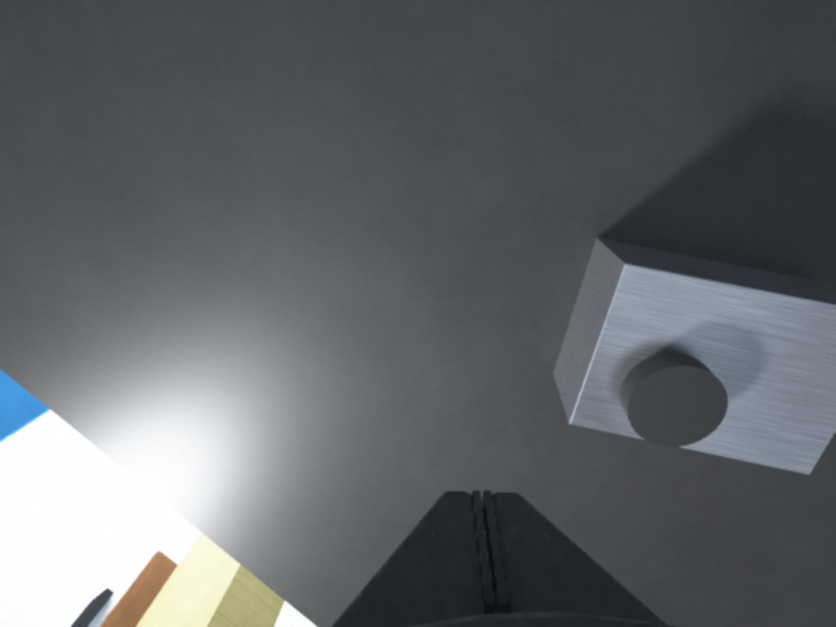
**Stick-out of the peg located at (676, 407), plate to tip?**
1.1cm.

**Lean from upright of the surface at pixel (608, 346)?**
90°.

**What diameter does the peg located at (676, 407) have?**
3.6cm.

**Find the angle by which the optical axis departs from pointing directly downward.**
22°.

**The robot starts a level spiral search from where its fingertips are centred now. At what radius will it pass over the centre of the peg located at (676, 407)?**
7.8cm.

